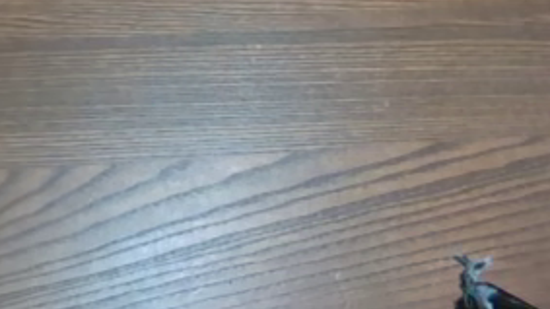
Prompt: Is the camera more than 0.56 m away from point (372, 280)?
Response: no

Prompt: Is the camera more than 0.2 m away from point (302, 251)?
Response: yes

Prompt: Is the camera more than 0.83 m away from point (28, 152)?
Response: no

Prompt: Is the camera more than 0.3 m away from point (393, 282)?
Response: yes

Prompt: Is the camera more than 1 m away from point (177, 8)?
Response: no

Prompt: Is the camera more than 0.3 m away from point (387, 175)?
Response: yes

Prompt: What depth would a depth sensor at the camera report for point (20, 16)?
Response: 0.409 m

